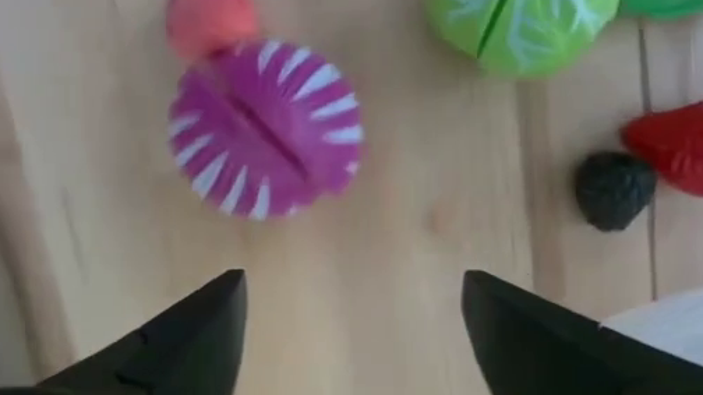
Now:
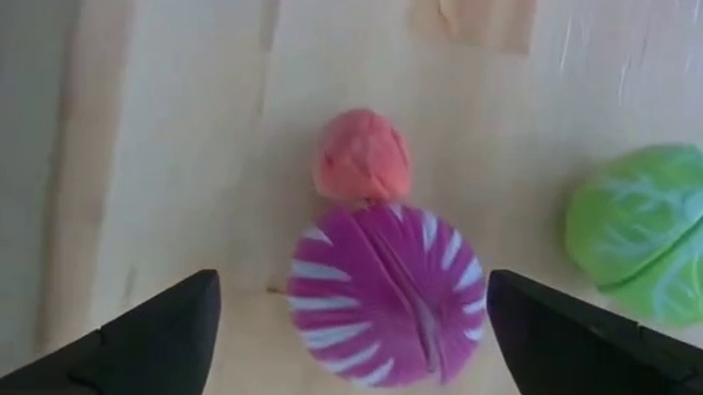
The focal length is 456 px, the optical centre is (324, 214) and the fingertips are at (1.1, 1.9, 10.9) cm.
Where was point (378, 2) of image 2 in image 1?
out of view
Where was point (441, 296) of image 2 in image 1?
[282, 109]
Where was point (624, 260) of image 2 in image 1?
[475, 17]
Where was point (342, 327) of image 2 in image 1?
[211, 165]
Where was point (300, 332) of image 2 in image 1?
[192, 184]
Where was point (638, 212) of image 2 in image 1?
out of view
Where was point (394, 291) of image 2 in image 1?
[232, 116]
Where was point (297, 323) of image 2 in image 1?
[187, 175]
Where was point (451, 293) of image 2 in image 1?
[292, 104]
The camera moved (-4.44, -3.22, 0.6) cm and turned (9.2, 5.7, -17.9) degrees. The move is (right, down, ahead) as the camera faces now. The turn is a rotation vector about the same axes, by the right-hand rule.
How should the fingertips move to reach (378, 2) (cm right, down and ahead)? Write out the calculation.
Match in image 1: out of view, so can't triangulate
Estimated depth ≈ 15.4 cm
Right of the camera = (x − centre x) × depth ÷ focal length = (378 − 324) × 15.4 ÷ 456 = 1.8 cm
Down from the camera = (y − centre y) × depth ÷ focal length = (2 − 214) × 15.4 ÷ 456 = -7.2 cm
Offset = (right, down, depth) − fingertips = (1.8, -7.2, 15.4) − (1.1, 1.9, 10.9) = (0.7, -9.1, 4.5) cm
Between the fingers? no
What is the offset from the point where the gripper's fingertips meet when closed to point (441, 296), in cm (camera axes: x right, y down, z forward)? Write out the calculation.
Match in image 1: (282, 109)
Lens distortion: small
With the camera's turn undone = (282, 109) rotated by (-9.2, -5.7, 17.9) degrees = (261, 168)
Shift in x = 261 − 441 = -180 px
Pixels from centre = 261 − 324 = -63 px
Depth = (focal length × move right − pixels from centre × move ahead) ÷ shift = (456 × (-4.44) − (-63) × 0.6) ÷ (-180) = (-2024.64 − (-37.8)) ÷ (-180) = -1986.84 ÷ (-180) = 11.0 cm
Right of the camera = (x − centre x) × depth ÷ focal length = (441 − 324) × 11.0 ÷ 456 = 2.8 cm
Down from the camera = (y − centre y) × depth ÷ focal length = (296 − 214) × 11.0 ÷ 456 = 2.0 cm
Offset = (right, down, depth) − fingertips = (2.8, 2.0, 11.0) − (1.1, 1.9, 10.9) = (1.7, 0.1, 0.1) cm
Between the fingers? yes
